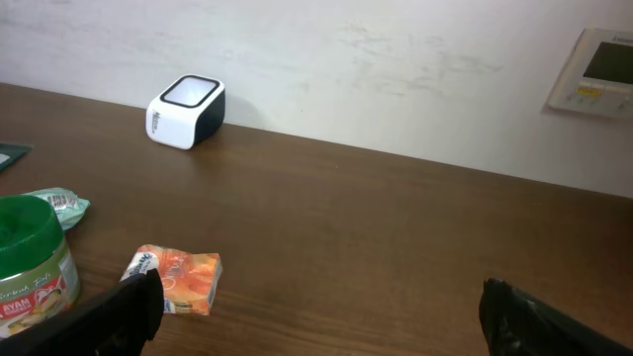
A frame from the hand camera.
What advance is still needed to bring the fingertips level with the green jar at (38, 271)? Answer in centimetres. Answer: 9.6 centimetres
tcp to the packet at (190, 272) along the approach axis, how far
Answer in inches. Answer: 5.6 inches
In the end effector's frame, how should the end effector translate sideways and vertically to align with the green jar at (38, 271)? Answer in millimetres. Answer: 187 millimetres to the left and 76 millimetres down
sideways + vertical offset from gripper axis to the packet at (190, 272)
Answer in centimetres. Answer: 10.7 centimetres to the left and 11.8 centimetres down
